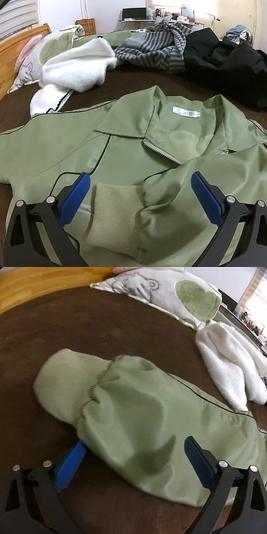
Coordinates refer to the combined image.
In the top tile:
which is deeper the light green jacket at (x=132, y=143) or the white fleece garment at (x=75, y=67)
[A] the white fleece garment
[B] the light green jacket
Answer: A
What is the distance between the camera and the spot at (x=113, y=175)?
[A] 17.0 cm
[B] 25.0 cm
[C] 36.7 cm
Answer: A
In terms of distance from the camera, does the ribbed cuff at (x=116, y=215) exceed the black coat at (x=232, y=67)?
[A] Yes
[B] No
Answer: B
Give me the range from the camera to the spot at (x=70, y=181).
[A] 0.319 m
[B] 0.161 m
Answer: B
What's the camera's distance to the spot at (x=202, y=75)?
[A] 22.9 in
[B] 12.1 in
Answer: B
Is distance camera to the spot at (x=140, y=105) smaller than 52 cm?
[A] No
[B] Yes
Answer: B
